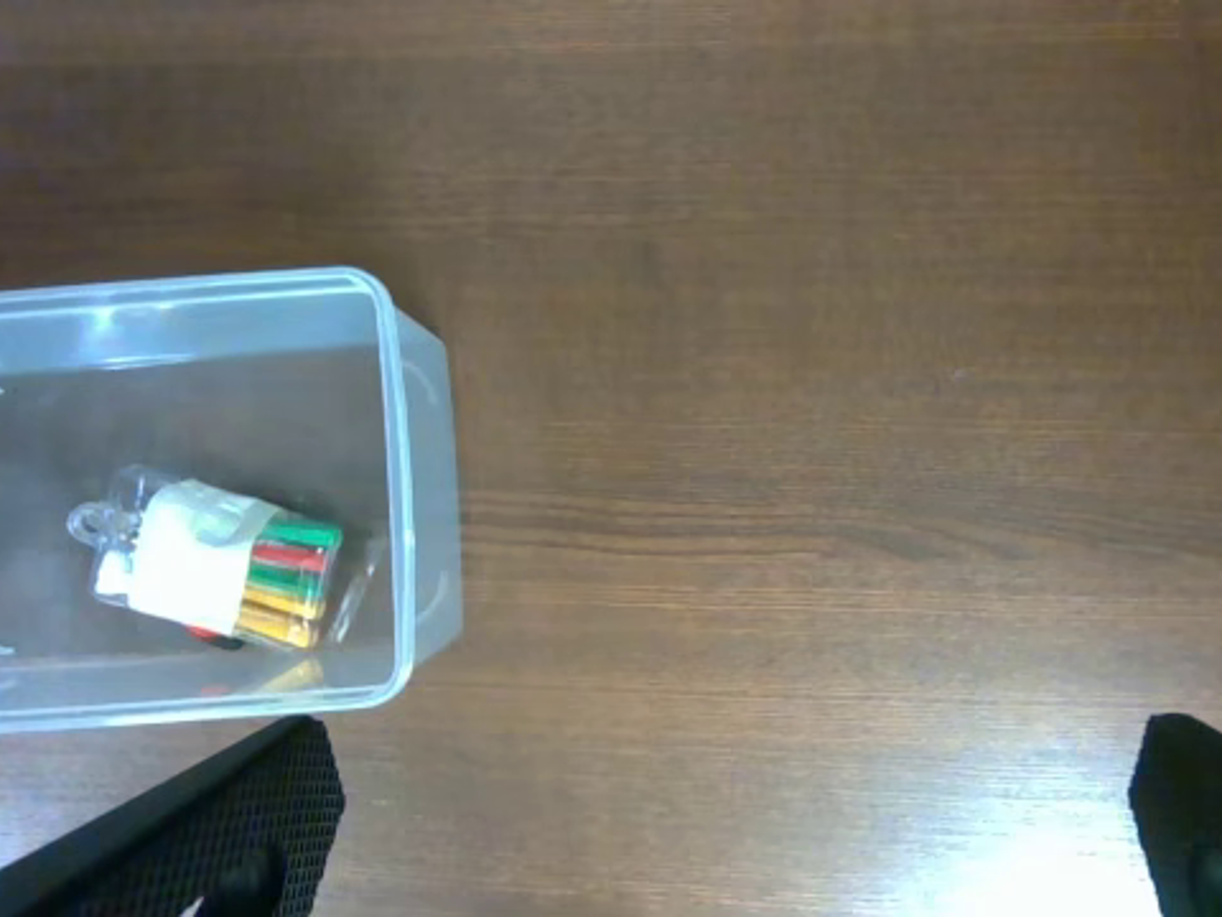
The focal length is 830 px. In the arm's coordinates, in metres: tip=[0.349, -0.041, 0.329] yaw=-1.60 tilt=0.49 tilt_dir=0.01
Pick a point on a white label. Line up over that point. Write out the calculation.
White label: pixel (202, 520)
Spot straight below the gripper: (740, 564)
Offset right in the picture ~ -0.263 m
Offset up in the picture ~ 0.021 m
Picture right, in the arm's axes = (cos(yaw), sin(yaw)) = (cos(-1.60), sin(-1.60)) = (-0.029, -1.000)
Picture up, in the arm's axes = (-sin(yaw), cos(yaw)) = (1.000, -0.029)
Move = offset right * picture right + offset up * picture up = -0.263 * (-0.029, -1.000) + 0.021 * (1.000, -0.029) = (0.029, 0.262) m
Goal = tip + move = (0.349, -0.041) + (0.029, 0.262) = (0.378, 0.221) m
Distance to move = sqrt(0.029**2 + 0.262**2) = 0.264 m
Already lined up (within 0.02 m)? 0.264 >= 0.02, so no
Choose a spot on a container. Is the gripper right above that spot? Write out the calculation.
Container: pixel (253, 383)
Spot straight below the gripper: (740, 564)
Offset right in the picture ~ -0.268 m
Offset up in the picture ~ 0.095 m
Picture right, in the arm's axes = (cos(yaw), sin(yaw)) = (cos(-1.60), sin(-1.60)) = (-0.029, -1.000)
Picture up, in the arm's axes = (-sin(yaw), cos(yaw)) = (1.000, -0.029)
Move = offset right * picture right + offset up * picture up = -0.268 * (-0.029, -1.000) + 0.095 * (1.000, -0.029) = (0.103, 0.265) m
Goal = tip + move = (0.349, -0.041) + (0.103, 0.265) = (0.452, 0.224) m
Distance to move = sqrt(0.103**2 + 0.265**2) = 0.284 m
Lined up (within 0.02 m)? 0.284 >= 0.02, so no
